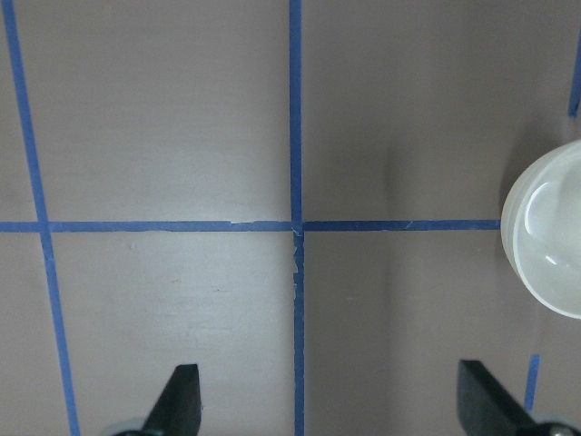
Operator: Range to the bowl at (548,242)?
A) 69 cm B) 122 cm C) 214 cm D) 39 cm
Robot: D
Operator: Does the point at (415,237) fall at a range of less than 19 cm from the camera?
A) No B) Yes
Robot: A
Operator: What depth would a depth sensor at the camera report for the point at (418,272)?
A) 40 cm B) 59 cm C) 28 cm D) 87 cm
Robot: A
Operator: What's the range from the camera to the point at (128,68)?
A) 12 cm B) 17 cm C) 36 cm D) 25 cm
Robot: C
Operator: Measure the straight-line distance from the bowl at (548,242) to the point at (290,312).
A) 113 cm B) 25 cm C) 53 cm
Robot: B
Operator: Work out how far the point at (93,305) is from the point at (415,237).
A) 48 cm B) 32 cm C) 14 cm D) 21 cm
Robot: B
